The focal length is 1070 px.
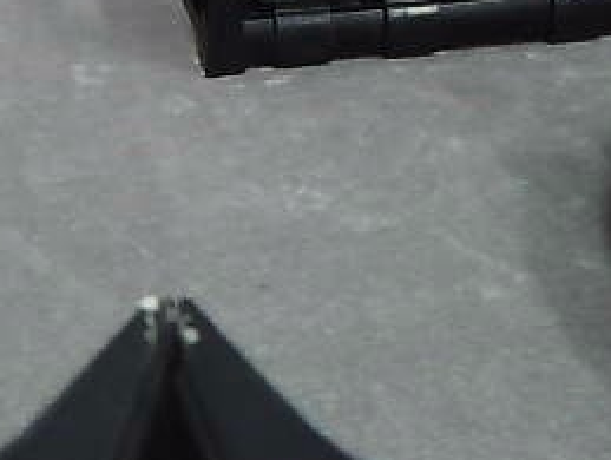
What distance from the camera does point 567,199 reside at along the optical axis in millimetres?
377

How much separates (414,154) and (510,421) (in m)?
0.122

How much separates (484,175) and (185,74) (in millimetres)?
123

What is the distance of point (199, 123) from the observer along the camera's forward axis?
1.291ft

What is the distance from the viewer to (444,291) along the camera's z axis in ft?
1.093

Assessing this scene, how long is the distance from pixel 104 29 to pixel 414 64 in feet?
0.427

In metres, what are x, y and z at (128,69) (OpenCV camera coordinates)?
(-0.070, -0.064, 0.421)

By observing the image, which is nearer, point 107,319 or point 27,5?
point 107,319

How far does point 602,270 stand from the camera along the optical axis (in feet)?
1.144

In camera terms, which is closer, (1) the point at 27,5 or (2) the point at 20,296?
(2) the point at 20,296

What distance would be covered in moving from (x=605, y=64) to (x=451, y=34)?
2.46 inches

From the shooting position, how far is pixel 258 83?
0.421m

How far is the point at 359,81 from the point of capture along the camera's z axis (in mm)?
429

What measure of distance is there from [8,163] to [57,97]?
0.046 meters

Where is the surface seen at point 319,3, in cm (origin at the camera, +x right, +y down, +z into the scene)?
(0.6, -9.2, 43.2)

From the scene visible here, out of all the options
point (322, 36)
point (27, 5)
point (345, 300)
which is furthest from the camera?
point (27, 5)

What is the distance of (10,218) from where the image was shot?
0.340 m

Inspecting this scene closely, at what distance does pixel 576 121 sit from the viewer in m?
0.417

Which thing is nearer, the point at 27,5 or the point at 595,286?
the point at 595,286

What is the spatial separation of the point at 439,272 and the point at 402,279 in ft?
0.042

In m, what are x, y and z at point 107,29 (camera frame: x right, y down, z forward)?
(-0.084, -0.085, 0.444)

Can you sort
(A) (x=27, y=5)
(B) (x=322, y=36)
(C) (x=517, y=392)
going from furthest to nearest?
(A) (x=27, y=5) → (B) (x=322, y=36) → (C) (x=517, y=392)

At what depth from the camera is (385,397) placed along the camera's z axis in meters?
0.297
